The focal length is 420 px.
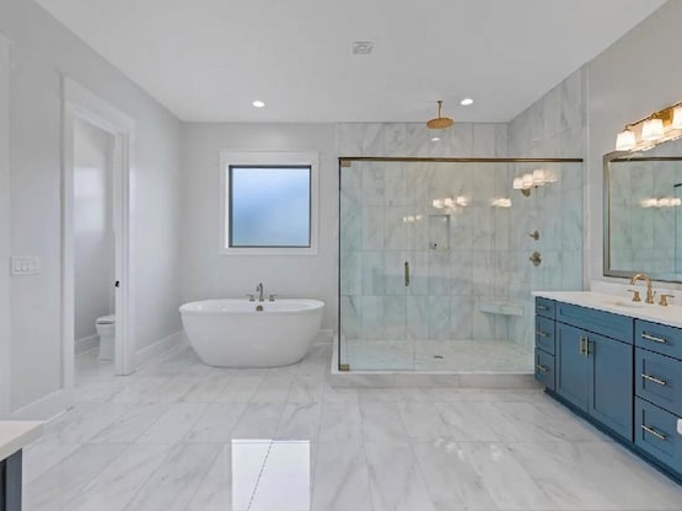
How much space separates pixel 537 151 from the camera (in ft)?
14.8

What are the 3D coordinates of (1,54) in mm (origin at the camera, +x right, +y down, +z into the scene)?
(-1986, -1179, 2539)

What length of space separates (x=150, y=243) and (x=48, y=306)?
64.4 inches

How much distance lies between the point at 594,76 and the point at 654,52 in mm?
694

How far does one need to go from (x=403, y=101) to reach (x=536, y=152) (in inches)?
62.0

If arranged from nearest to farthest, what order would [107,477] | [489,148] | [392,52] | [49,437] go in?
[107,477] → [49,437] → [392,52] → [489,148]

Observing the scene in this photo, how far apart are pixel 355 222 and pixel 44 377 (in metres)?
2.74

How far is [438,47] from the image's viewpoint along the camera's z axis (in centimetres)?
327

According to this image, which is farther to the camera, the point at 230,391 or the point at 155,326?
the point at 155,326

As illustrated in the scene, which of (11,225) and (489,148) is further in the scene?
(489,148)

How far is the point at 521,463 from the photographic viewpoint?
2210mm

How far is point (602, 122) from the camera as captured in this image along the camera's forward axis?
338 centimetres

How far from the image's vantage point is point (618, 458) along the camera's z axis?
89.2 inches

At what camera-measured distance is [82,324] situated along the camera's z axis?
193 inches

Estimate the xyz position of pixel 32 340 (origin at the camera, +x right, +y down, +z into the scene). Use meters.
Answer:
(-2.01, 0.56, 2.80)

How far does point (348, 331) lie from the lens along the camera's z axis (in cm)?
406

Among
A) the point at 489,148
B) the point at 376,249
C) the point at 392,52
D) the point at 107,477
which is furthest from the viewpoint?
the point at 489,148

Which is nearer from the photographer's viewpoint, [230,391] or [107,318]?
[230,391]

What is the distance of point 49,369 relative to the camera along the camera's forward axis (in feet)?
9.72

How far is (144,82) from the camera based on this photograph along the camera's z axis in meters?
4.13

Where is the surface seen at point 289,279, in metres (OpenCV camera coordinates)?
(-0.64, 0.30, 5.27)

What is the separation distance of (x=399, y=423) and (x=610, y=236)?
7.32ft

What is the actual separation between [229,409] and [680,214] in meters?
3.32
